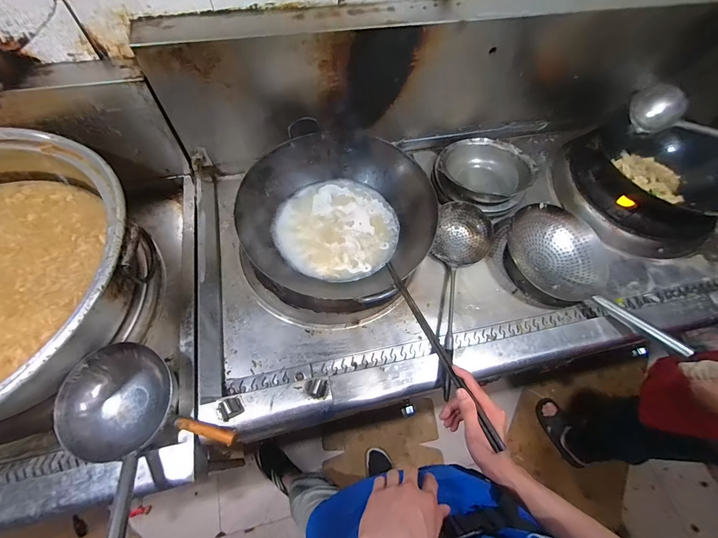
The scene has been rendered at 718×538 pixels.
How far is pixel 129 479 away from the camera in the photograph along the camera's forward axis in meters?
0.612

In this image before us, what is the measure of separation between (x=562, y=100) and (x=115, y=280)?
1.613 m

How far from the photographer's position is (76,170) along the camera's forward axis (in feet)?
2.669

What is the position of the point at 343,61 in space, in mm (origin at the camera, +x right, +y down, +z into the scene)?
(-39, -531, 845)

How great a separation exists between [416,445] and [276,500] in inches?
23.89

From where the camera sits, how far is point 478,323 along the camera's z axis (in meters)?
0.912

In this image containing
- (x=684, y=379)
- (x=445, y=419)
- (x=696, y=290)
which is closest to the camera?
(x=445, y=419)

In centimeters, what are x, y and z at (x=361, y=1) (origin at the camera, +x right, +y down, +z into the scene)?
(0.8, -67.8, 84.1)

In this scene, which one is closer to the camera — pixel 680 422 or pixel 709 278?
pixel 680 422

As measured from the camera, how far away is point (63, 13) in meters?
0.722

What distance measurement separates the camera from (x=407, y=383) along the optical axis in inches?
31.05

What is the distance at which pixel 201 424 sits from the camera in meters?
0.693

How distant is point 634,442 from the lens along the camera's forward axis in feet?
4.924

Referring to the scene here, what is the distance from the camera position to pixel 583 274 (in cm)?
98.0

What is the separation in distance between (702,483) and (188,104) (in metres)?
2.477

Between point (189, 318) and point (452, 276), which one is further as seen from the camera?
point (452, 276)

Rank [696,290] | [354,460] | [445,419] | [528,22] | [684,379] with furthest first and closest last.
[354,460]
[696,290]
[528,22]
[684,379]
[445,419]

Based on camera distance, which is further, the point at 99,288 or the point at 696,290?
the point at 696,290

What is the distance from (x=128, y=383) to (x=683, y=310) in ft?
4.868

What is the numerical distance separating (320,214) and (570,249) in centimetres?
77.0

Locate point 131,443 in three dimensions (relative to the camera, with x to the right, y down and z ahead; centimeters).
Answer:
(-48.2, 36.8, 70.0)

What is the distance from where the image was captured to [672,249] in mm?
1148

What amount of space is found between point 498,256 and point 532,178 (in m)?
0.264
